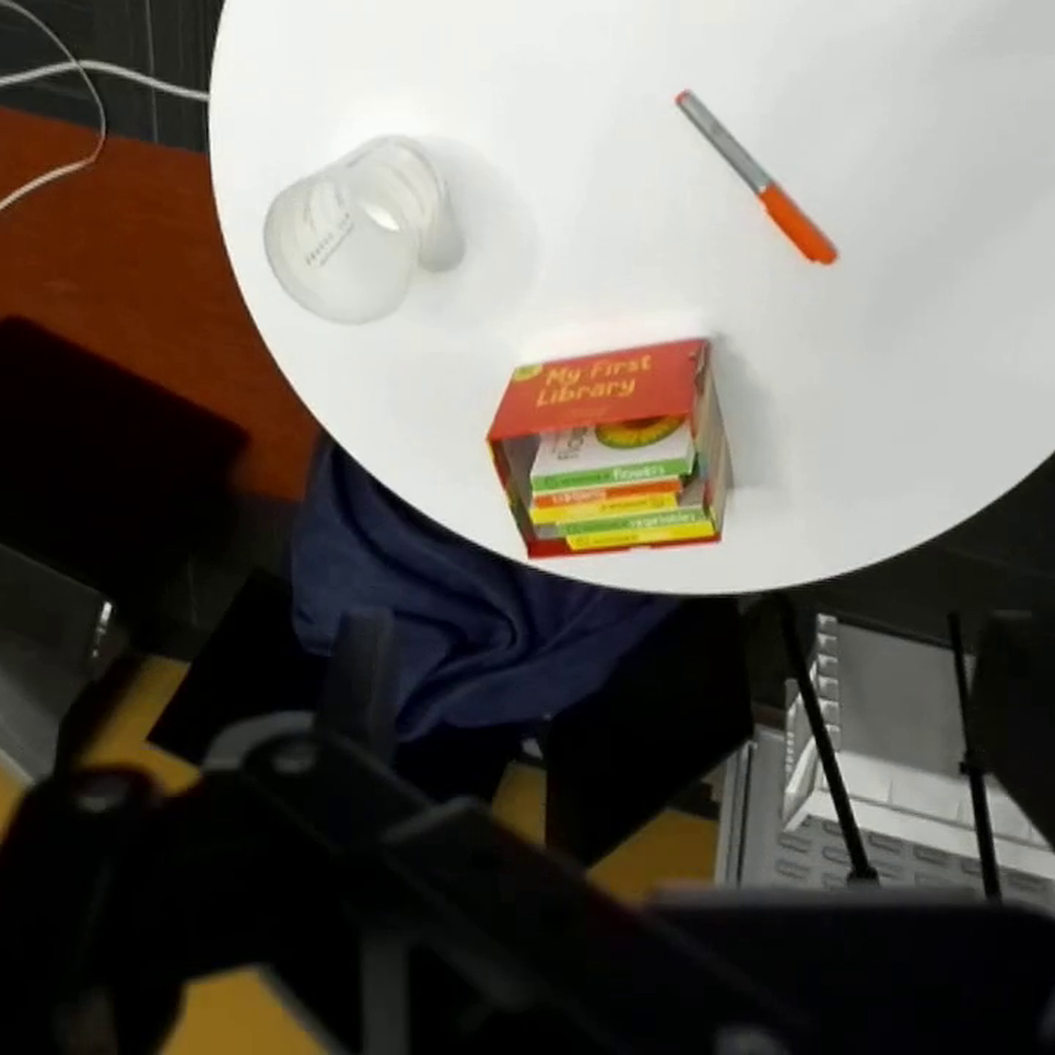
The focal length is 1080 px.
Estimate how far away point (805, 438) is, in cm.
75.3
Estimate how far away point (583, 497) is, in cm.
68.8
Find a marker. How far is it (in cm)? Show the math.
Pixel: (778, 202)
Opposite edges: (677, 96), (830, 263)
Span in the image = √((830 − 677)² + (263 − 96)²) = 226 px
Actual span ≈ 13.9 cm
Distance = focal length × actual span / span in the image = 1080 × 13.9 / 226 = 66.4 cm
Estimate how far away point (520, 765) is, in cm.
195.8
